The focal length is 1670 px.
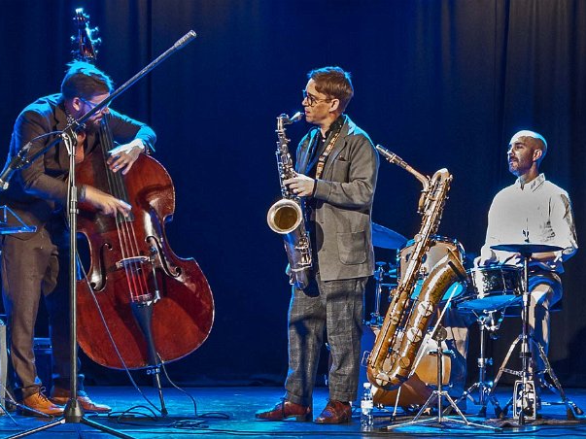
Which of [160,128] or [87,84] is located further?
[160,128]

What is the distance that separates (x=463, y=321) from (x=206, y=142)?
9.83 feet

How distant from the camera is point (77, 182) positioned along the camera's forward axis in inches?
330

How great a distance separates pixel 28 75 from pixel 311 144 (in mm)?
4099

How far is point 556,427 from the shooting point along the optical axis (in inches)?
335

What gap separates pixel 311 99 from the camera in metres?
8.68

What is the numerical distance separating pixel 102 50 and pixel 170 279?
15.5 ft

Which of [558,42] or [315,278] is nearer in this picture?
[315,278]

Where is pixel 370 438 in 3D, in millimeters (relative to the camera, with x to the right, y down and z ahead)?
(350, 986, 7496)

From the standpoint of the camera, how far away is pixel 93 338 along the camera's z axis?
8.04 m

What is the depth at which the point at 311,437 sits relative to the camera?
24.7ft

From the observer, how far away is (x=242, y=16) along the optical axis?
42.0 ft

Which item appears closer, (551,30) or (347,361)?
(347,361)

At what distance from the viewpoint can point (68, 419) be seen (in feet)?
20.5

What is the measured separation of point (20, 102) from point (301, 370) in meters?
4.60

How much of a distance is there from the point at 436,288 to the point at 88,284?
180cm

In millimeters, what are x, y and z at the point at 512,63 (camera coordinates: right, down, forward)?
(1719, -1221, 13051)

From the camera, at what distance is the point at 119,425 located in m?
8.03

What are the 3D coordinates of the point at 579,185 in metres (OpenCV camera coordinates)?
(2.26, -0.26, 13.14)

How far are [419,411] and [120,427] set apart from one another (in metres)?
1.82

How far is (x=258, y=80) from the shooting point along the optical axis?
1282cm
